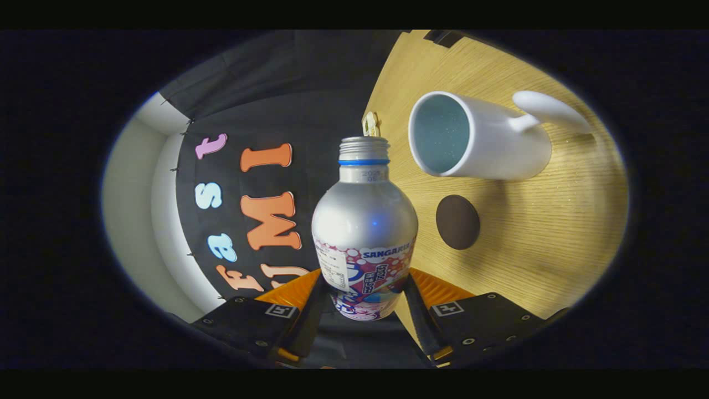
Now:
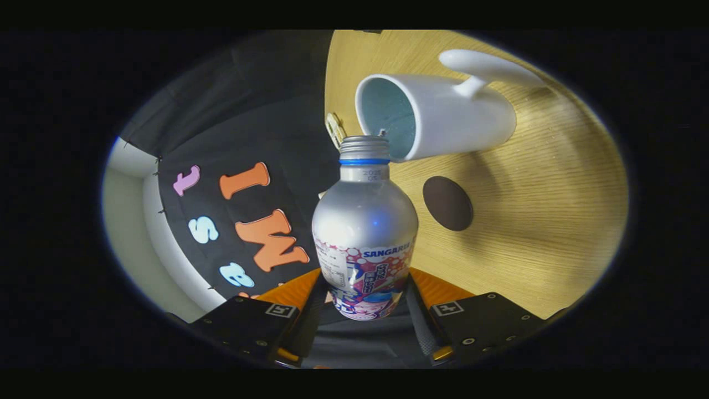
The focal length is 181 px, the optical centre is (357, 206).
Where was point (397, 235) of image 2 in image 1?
moved
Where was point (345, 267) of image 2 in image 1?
moved
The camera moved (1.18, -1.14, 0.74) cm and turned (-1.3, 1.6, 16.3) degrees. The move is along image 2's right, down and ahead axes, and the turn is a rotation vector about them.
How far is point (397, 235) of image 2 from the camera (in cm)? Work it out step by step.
Same point in image 1: it moved, so can't triangulate
Depth ≈ 8.9 cm
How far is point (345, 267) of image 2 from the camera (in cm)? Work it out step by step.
Same point in image 1: it moved, so can't triangulate
Depth ≈ 9.4 cm
